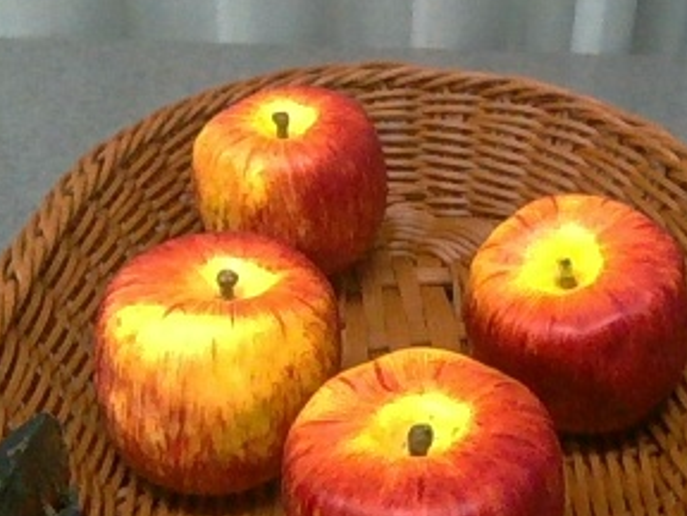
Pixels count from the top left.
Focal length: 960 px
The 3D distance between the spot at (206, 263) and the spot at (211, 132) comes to 0.08 m.
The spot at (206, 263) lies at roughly 0.27 m from the camera.
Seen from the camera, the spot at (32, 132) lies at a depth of 0.53 m.
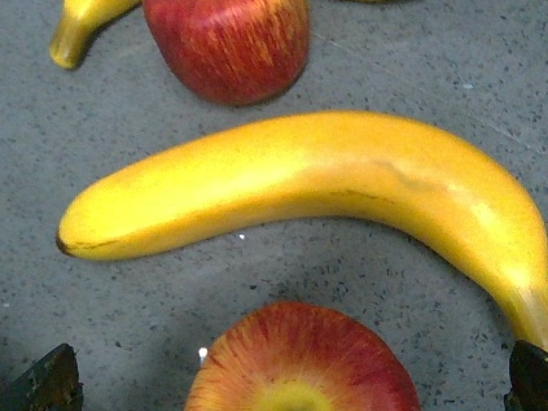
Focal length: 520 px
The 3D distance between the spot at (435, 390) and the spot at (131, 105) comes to 0.19 m.
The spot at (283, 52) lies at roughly 0.22 m from the camera.
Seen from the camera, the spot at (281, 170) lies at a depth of 0.19 m.
